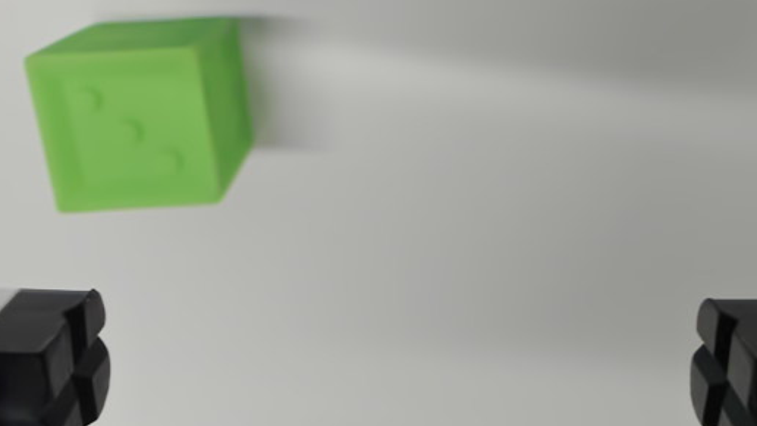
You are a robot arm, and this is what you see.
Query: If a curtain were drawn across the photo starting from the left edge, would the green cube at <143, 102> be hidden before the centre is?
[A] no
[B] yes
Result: [B] yes
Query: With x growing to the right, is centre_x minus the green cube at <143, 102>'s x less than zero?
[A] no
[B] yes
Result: [A] no
